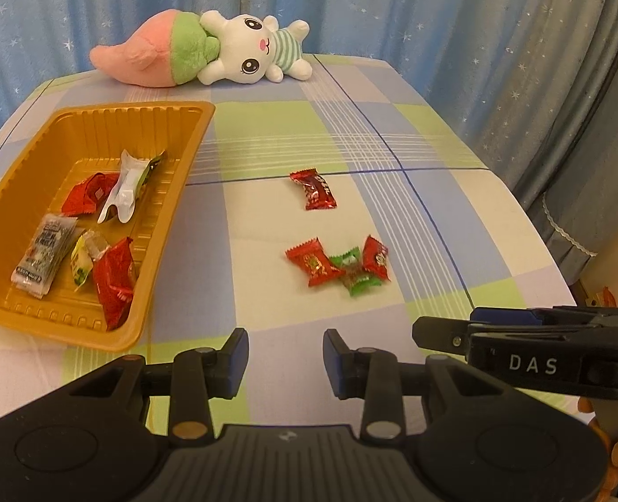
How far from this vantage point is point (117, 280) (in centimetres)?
22.2

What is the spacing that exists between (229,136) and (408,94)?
358 mm

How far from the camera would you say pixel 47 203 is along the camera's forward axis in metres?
0.283

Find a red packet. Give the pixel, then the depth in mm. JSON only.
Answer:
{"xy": [113, 280], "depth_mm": 218}

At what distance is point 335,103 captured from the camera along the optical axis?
0.481m

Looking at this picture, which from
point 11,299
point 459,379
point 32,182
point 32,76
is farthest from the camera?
point 32,76

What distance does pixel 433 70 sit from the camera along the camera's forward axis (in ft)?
2.662

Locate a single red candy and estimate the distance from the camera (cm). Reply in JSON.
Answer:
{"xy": [313, 189], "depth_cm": 33.4}

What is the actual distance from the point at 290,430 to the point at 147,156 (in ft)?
1.214

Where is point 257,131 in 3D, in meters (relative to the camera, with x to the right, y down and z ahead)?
(-0.065, -0.156, 0.408)

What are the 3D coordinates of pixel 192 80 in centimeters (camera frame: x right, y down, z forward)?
(-19.3, -29.1, 48.3)

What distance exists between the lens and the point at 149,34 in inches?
14.69

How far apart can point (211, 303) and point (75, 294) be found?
12.8 centimetres

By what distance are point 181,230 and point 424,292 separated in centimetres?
23.6

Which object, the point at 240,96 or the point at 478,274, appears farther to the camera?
the point at 240,96

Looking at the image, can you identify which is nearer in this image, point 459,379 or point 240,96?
point 459,379

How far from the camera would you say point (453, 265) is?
318 mm

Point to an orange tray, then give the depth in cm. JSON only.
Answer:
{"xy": [186, 164], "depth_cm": 25.7}

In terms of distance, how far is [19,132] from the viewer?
0.367 meters

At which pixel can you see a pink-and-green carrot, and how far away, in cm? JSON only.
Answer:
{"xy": [206, 52], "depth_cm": 42.1}

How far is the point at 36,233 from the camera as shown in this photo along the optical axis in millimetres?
240
